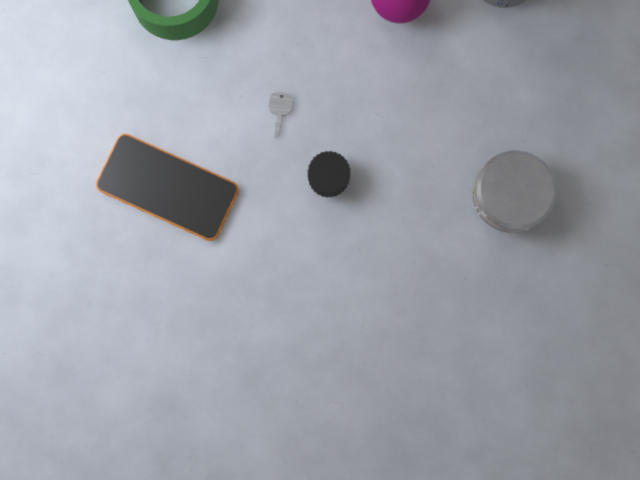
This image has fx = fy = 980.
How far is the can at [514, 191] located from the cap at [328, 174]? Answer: Around 19.6 cm, point to point.
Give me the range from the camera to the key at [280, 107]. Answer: Looks like 107.6 cm.
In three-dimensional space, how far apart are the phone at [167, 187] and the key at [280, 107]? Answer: The distance is about 15.1 cm.
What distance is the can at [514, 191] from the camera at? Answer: Approximately 103.4 cm.
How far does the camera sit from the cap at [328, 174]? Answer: The camera is 104.2 cm from the cap at [328, 174].
